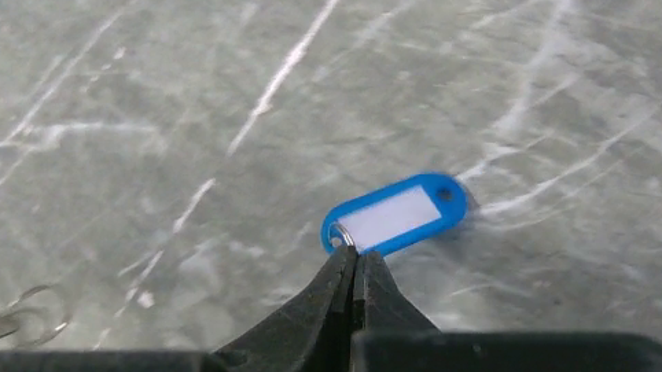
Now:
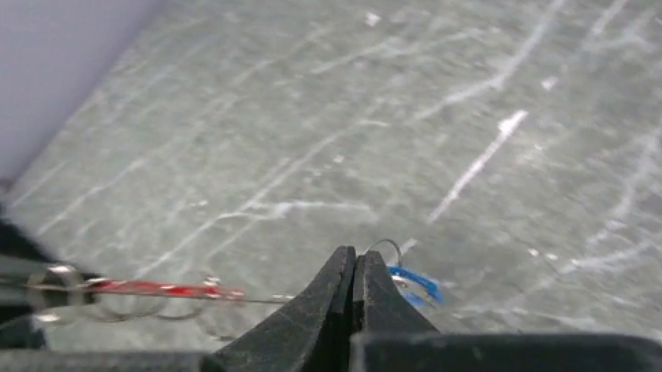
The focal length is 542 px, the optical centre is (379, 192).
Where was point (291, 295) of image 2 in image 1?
[68, 264]
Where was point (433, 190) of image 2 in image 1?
[237, 97]
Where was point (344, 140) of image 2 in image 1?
[125, 23]
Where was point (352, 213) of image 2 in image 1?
[135, 139]
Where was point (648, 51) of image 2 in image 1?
out of view
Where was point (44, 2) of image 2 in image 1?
out of view
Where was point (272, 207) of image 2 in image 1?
[44, 133]
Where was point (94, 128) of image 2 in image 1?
out of view
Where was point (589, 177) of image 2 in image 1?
[461, 66]
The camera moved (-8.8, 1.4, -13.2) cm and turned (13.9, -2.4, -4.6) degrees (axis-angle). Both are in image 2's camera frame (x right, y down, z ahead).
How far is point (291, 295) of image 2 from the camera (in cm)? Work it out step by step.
Same point in image 1: (68, 264)
Lens distortion: small
Without the rotation = (68, 264) rotated by (-13.9, 2.4, 4.6) degrees = (70, 375)
Parallax in x = 70 - 291 = -221 px
Pixels from centre = 70 - 379 = -309 px
Depth = (focal length × move right - pixels from centre × move ahead) / parallax = (542 × (-8.8) - (-309) × (-13.2)) / (-221) = (-4769.6 - 4078.8) / (-221) = -8848.4 / (-221) = 40.0 cm
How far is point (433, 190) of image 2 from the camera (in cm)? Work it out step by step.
Same point in image 1: (237, 97)
Lens distortion: small
Without the rotation = (237, 97) rotated by (-13.9, 2.4, 4.6) degrees = (266, 220)
Parallax in x = 266 - 433 = -167 px
Pixels from centre = 266 - 379 = -113 px
Depth = (focal length × move right - pixels from centre × move ahead) / parallax = (542 × (-8.8) - (-113) × (-13.2)) / (-167) = (-4769.6 - 1491.6) / (-167) = -6261.2 / (-167) = 37.5 cm
